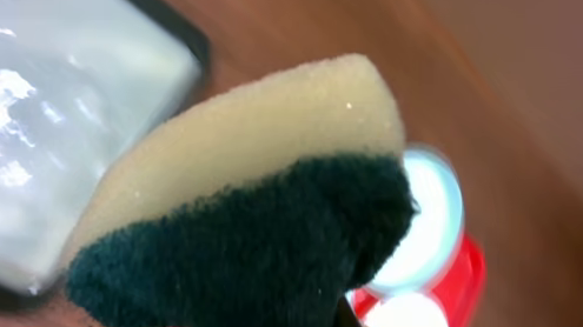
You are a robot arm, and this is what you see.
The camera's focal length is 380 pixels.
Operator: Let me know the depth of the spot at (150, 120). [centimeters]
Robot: 35.2 cm
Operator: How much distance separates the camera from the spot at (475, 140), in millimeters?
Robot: 568 mm
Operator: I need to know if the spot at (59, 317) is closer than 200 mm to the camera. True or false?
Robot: false
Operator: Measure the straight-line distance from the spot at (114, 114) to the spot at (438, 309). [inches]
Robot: 18.3 in
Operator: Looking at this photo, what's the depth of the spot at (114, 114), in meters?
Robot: 0.339 m
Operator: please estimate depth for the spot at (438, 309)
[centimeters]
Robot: 51.5 cm
